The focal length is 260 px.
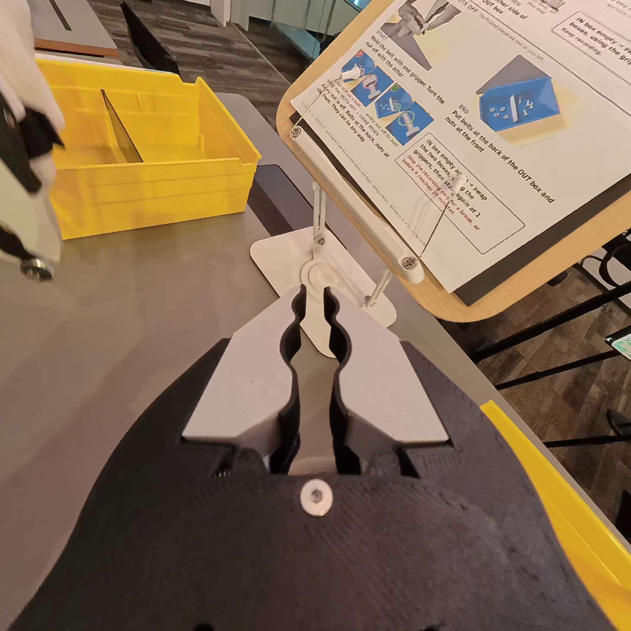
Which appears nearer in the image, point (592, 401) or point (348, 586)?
point (348, 586)

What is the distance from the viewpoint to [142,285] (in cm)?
33.3

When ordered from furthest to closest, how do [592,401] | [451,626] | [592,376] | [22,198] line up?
[592,376], [592,401], [22,198], [451,626]

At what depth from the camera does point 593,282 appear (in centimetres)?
330.4

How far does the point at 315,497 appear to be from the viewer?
0.052 m

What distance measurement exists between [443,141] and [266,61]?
15.599ft

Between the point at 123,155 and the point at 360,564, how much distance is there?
22.99 inches

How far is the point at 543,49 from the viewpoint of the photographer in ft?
0.752

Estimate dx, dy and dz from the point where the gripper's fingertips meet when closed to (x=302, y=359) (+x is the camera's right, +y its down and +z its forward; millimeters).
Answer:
(-17, 72, 197)

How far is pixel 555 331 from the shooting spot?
8.351 ft

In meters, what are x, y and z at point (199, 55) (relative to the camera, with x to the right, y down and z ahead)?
(-1.345, -3.033, 3.083)

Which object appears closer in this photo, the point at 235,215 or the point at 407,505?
the point at 407,505

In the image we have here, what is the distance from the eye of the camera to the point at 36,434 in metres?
0.234

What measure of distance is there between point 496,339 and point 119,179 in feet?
8.499

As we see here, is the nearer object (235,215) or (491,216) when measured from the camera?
(491,216)

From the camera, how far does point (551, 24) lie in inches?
9.08

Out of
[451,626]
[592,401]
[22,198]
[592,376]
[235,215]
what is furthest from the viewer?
[592,376]

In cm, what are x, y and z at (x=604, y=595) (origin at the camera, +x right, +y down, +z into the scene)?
(27.8, 26.9, 25.4)

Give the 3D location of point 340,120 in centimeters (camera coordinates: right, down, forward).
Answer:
(2.7, -21.0, 28.5)

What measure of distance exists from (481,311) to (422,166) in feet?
0.481

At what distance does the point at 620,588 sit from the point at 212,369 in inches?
16.65

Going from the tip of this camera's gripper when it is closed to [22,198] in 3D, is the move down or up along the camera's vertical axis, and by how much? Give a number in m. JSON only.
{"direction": "up", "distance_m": 0.052}

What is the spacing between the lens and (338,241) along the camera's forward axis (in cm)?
48.5

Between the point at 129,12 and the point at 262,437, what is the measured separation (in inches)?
64.69

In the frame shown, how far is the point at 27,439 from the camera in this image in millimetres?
230

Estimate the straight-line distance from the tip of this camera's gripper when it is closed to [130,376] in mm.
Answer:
245

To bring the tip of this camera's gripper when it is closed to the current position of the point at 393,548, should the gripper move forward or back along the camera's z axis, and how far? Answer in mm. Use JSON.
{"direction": "back", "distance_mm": 109}
